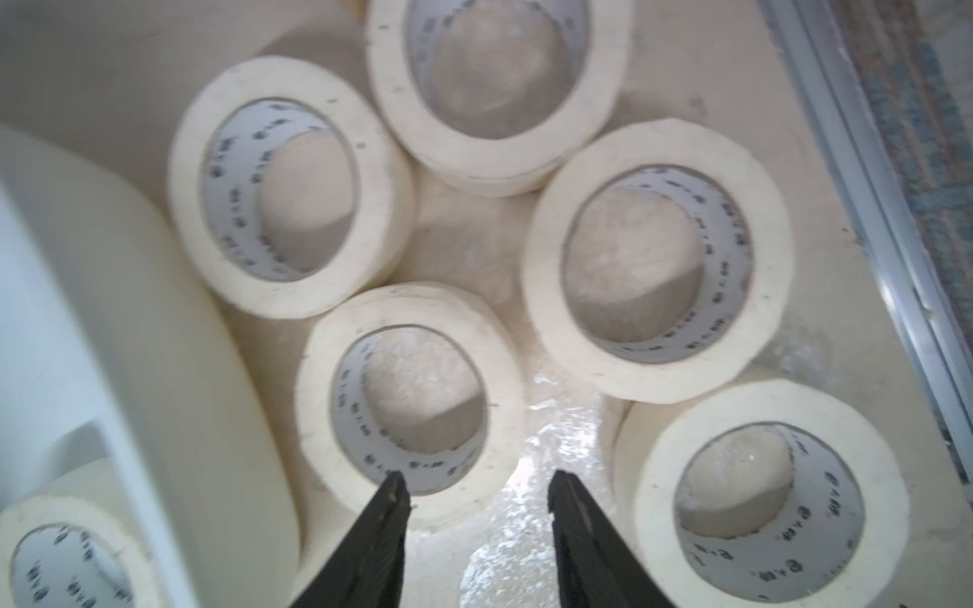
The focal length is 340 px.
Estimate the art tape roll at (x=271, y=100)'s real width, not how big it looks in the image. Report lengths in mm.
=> 117 millimeters
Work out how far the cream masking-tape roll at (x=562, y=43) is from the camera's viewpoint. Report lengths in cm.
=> 18.1 centimeters
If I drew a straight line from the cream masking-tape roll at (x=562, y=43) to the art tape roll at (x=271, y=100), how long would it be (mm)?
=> 149 millimeters
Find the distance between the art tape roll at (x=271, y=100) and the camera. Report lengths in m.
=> 0.162 meters
